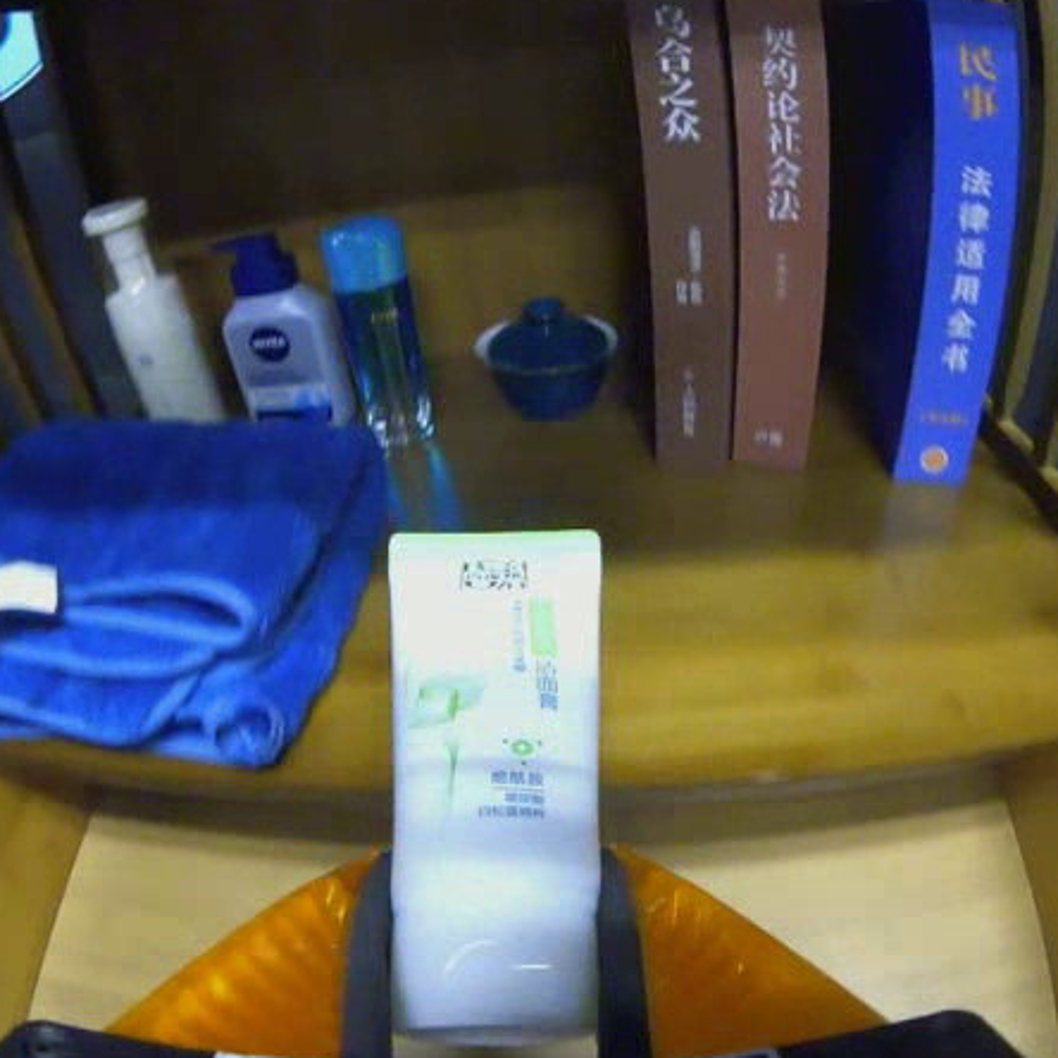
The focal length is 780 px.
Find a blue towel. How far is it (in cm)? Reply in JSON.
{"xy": [203, 525], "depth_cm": 27.5}
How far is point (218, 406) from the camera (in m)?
0.41
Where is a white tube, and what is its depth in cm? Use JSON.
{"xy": [489, 592], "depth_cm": 14.5}
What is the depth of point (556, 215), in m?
0.43
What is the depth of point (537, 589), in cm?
14.5
